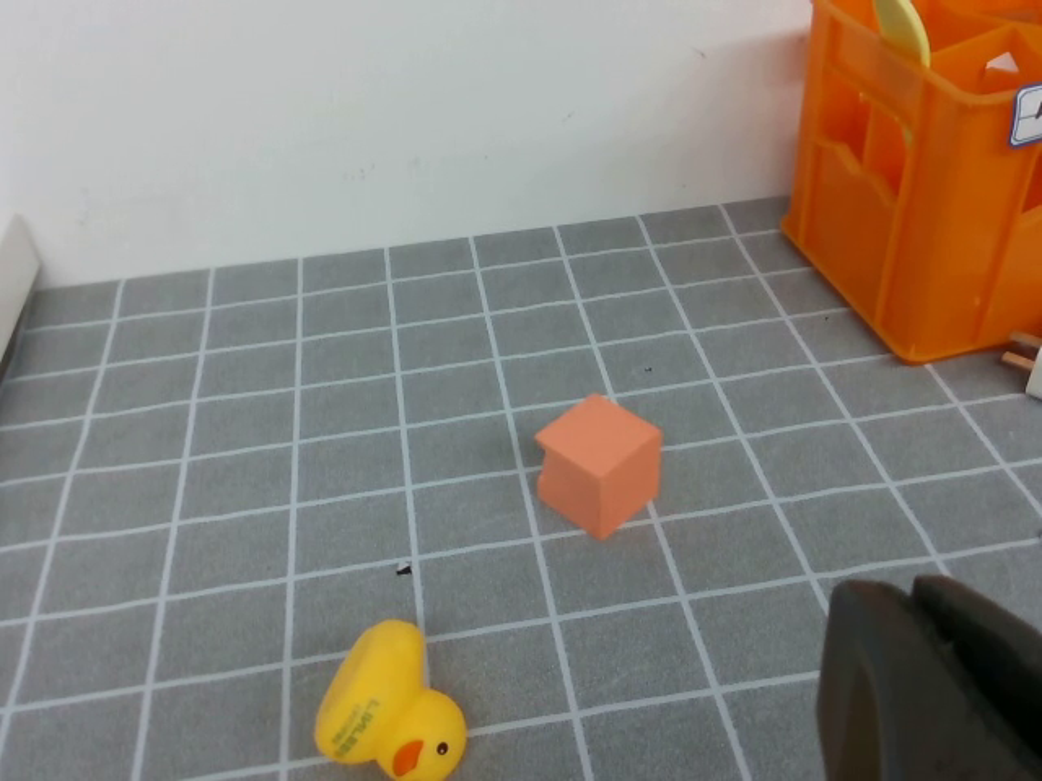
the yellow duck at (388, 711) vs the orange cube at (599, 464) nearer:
The yellow duck
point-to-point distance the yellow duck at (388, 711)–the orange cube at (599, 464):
0.124 meters
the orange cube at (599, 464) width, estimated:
0.055 meters
